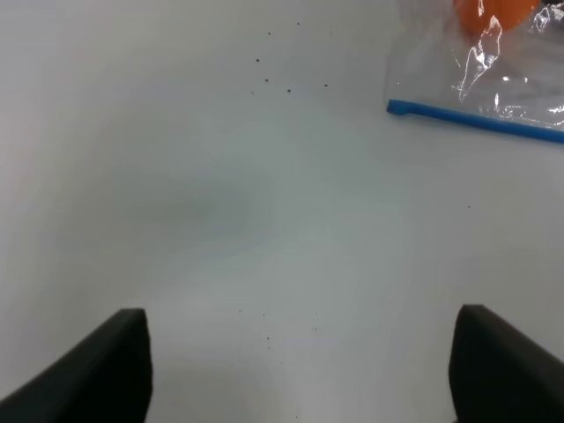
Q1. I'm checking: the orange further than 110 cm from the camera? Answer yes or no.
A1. no

